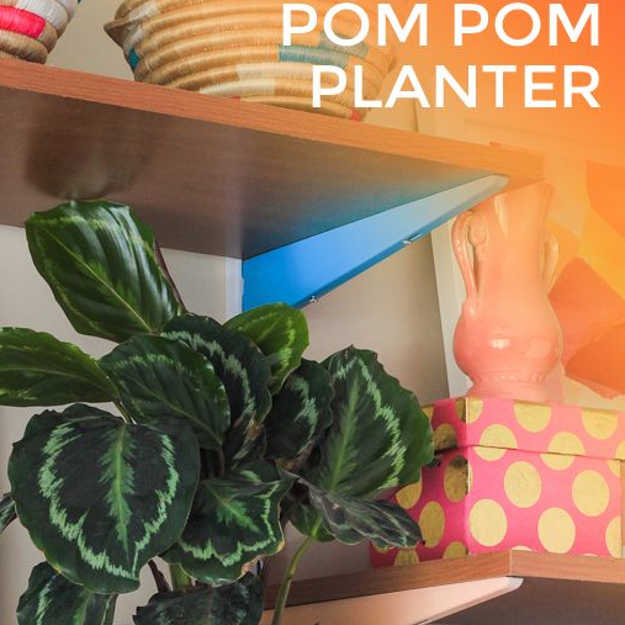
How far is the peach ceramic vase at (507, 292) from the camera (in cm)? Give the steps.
Opposite edges: (508, 188), (511, 400)
True size ≈ 15.0 cm
Size in the image = sqrt((511 - 508)^2 + (400 - 188)^2) = 212 px
Focal length ≈ 2640 px
Distance from the camera = focal length * true size / size in the image = 2640 * 15.0 / 212 = 186.8 cm
